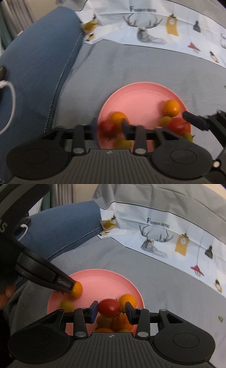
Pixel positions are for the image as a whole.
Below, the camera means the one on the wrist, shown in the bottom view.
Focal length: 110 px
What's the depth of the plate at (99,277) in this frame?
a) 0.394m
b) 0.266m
b) 0.266m
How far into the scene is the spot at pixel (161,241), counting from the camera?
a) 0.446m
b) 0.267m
a) 0.446m
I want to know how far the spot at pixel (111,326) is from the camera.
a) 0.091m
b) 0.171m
b) 0.171m
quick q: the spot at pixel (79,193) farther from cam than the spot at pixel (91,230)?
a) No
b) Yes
b) Yes
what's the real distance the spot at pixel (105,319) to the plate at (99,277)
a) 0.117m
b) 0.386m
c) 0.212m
a) 0.117m
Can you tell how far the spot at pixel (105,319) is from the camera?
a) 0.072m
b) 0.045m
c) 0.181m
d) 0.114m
c) 0.181m
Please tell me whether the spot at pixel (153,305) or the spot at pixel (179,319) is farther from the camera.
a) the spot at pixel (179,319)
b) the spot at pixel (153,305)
b) the spot at pixel (153,305)
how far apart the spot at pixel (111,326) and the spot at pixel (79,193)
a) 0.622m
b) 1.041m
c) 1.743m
b) 1.041m
